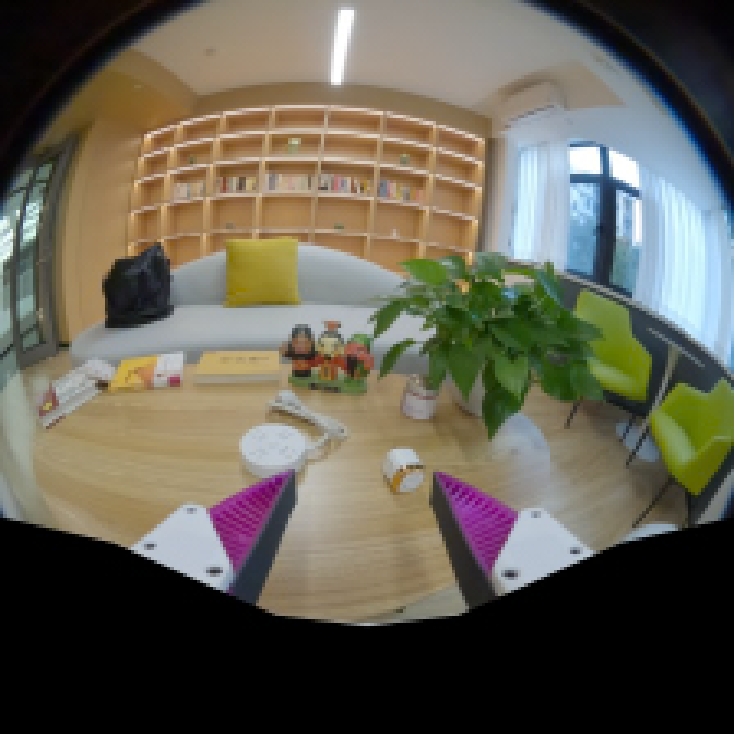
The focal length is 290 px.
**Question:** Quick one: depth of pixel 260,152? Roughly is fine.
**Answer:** 2.2 metres

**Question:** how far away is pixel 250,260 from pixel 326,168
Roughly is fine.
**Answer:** 1.8 metres

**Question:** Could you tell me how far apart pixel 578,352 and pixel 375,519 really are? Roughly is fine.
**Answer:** 0.4 metres

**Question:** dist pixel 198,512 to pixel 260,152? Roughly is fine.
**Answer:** 3.3 metres

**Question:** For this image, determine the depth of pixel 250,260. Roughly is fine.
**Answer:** 1.3 metres

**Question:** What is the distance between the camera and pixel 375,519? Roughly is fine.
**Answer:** 0.3 metres

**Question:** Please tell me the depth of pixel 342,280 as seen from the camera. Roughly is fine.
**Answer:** 1.5 metres

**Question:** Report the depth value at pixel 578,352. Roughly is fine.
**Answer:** 0.4 metres

